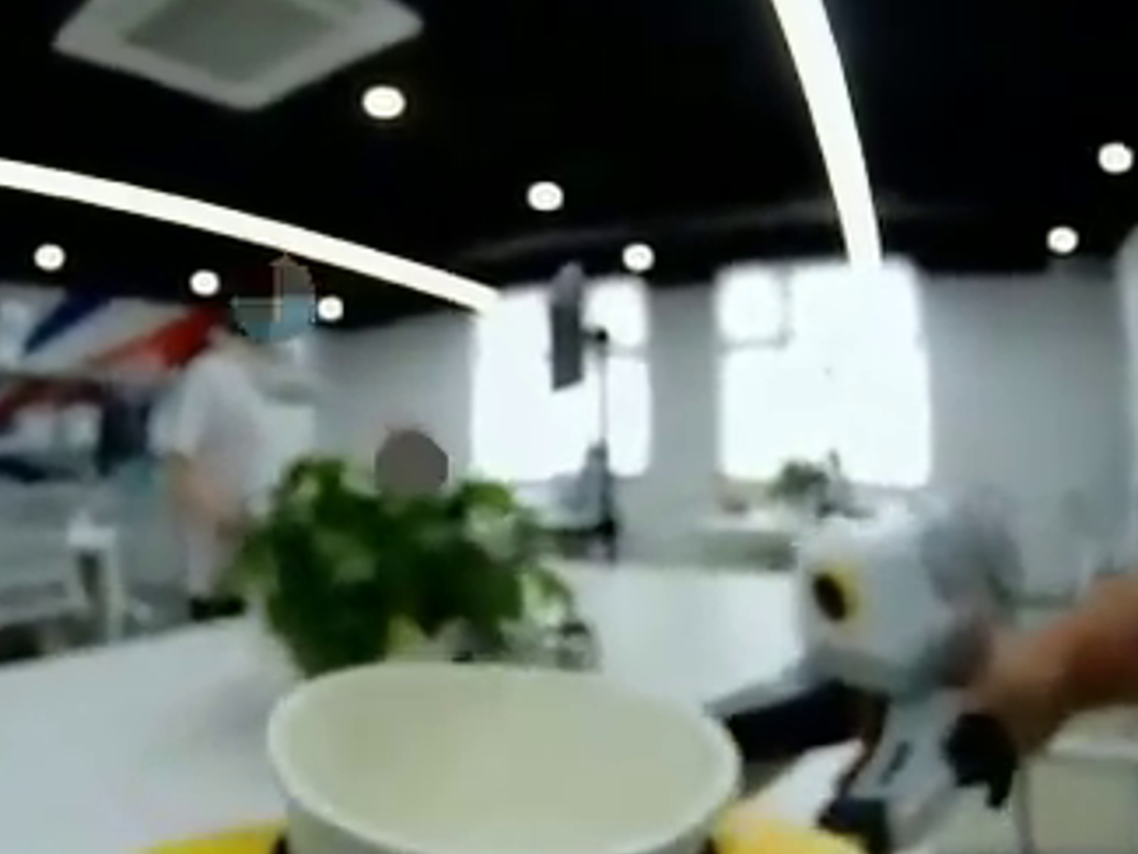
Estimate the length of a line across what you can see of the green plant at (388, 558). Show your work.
True size ≈ 35.1 cm
Edges: (235, 574), (549, 543)
Size in the image = sqrt((549 - 235)^2 + (574 - 543)^2) = 316 px
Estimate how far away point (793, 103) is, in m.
3.245
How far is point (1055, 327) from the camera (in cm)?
385.1
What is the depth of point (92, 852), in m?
0.495
